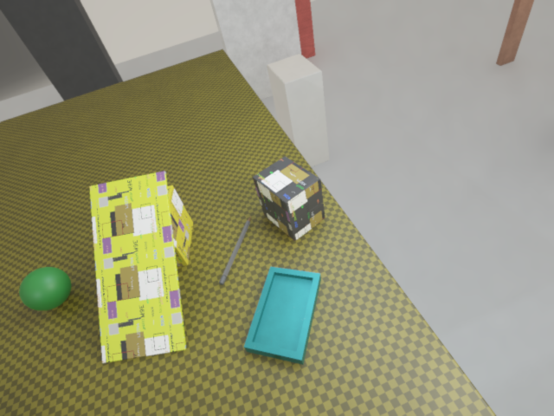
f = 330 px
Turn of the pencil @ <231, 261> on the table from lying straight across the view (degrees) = 74°
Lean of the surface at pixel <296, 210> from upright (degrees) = 0°
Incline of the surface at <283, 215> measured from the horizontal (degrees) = 90°
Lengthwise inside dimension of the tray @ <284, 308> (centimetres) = 10cm
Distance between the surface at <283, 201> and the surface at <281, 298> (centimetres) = 14cm
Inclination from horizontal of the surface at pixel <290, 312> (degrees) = 0°
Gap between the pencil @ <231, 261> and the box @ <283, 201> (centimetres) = 2cm
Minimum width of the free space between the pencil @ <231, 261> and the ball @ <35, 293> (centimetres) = 24cm
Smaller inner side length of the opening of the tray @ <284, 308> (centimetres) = 6cm
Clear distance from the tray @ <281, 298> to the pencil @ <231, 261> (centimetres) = 7cm
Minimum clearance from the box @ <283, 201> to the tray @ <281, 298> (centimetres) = 6cm
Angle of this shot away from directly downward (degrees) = 45°
